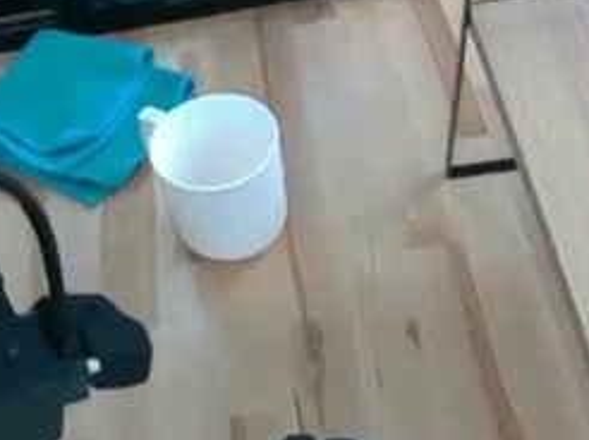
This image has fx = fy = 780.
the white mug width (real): 8.0 cm
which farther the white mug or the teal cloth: the teal cloth
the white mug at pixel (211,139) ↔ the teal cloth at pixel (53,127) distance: 17.5 cm
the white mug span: 11.4 cm
